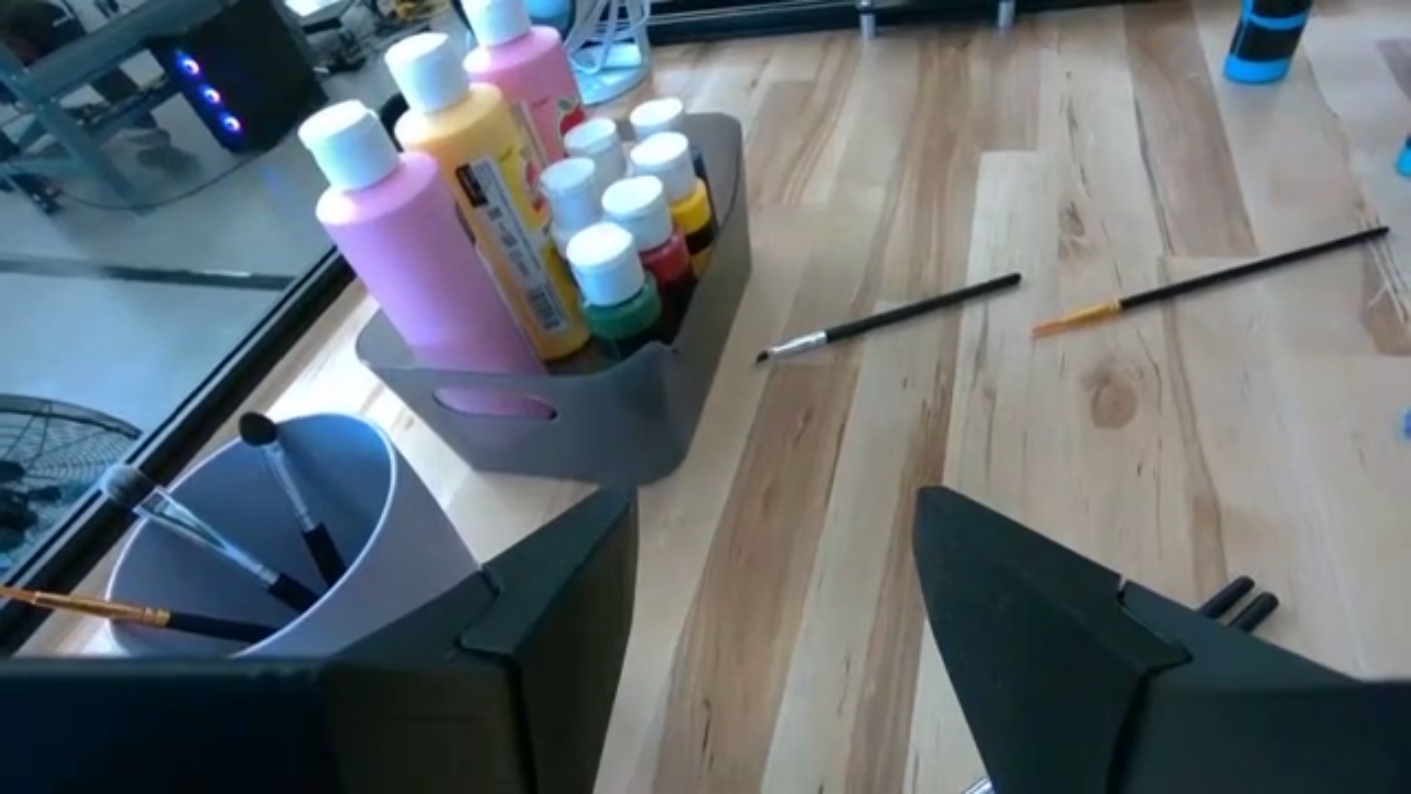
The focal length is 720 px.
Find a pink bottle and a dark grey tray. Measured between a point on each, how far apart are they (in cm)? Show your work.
Pink bottle: at (384, 210), depth ≈ 26.1 cm
Dark grey tray: at (614, 437), depth ≈ 29.9 cm
Gap across the image ≈ 11.6 cm
Depth gap = 29.9 - 26.1 = 3.8 cm
Total distance = sqrt(gap across the image^2 + depth gap^2) = sqrt(11.6^2 + 3.8^2) = 12.2 cm
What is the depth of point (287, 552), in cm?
21.7
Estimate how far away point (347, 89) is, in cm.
330.7
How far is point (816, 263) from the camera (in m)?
0.408
